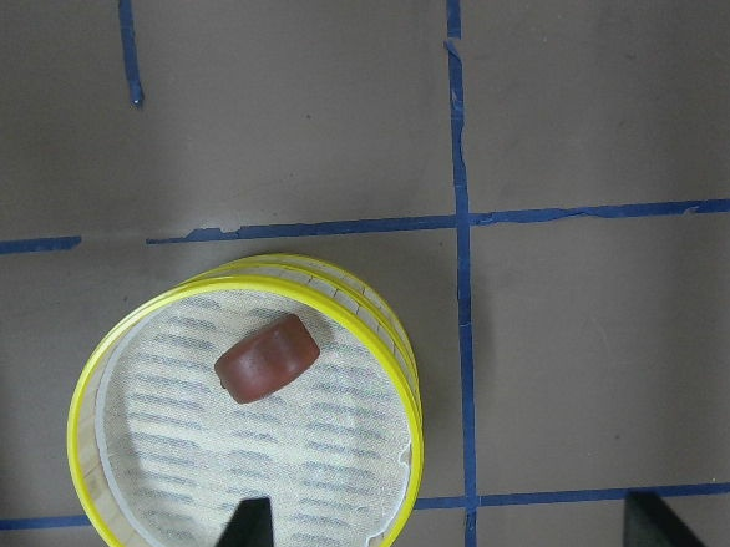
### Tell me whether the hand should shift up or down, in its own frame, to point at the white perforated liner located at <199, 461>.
For pointing at the white perforated liner located at <199, 461>, the required vertical shift in gripper coordinates is down.

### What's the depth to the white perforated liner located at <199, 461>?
The camera is 40.0 cm from the white perforated liner located at <199, 461>.

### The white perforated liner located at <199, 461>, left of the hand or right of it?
Confirmed: left.

